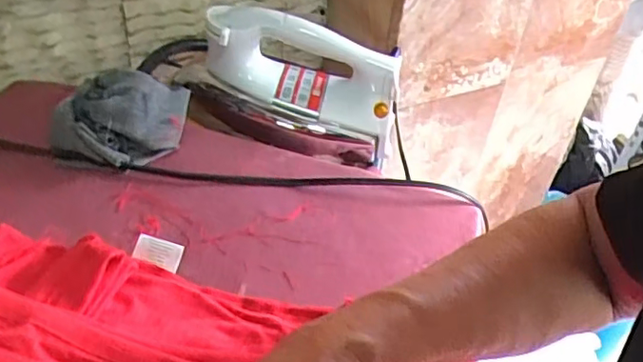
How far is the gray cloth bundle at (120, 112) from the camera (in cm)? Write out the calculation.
Edge pixels: (52, 117), (186, 117)
Real size ~ 11.5 cm
Size in pixels = 186 - 52 = 134 px
Focal length ~ 600 px
Depth = focal length * real size / size in pixels = 600 * 11.5 / 134 = 51.5 cm
